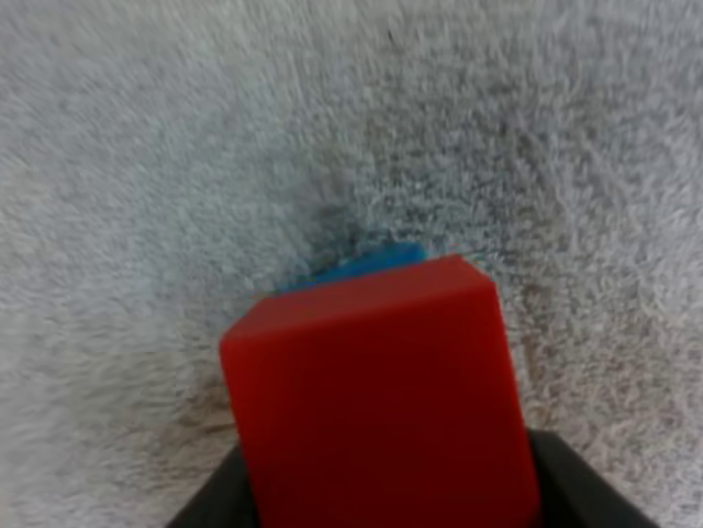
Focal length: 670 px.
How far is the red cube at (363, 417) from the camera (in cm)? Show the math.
True size ≈ 3.7 cm
Edges: (241, 443), (516, 385)
Size in pixels = √((516 − 241)² + (443 − 385)²) = 281 px
Distance from the camera = focal length × true size / size in pixels = 670 × 3.7 / 281 = 8.8 cm
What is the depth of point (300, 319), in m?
0.089
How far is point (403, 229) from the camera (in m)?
0.151
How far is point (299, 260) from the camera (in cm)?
15.0
